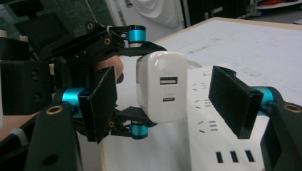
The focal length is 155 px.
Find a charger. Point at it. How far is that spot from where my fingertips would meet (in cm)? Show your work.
Where the fingertips would meet: at (163, 94), depth ≈ 11.2 cm
Charger: at (164, 85), depth ≈ 10.1 cm
Ahead = object depth - fingertip depth = 10.1 - 11.2 = -1.1 cm
Right of the fingertips ≈ 0.0 cm
Down from the fingertips ≈ -0.6 cm
Straight-line distance = sqrt(ahead^2 + right^2 + down^2) = sqrt((-1.1)^2 + 0.0^2 + (-0.6)^2) = 1.3 cm
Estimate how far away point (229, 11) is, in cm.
165.8
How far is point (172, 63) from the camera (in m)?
0.10
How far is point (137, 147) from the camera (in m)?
0.23
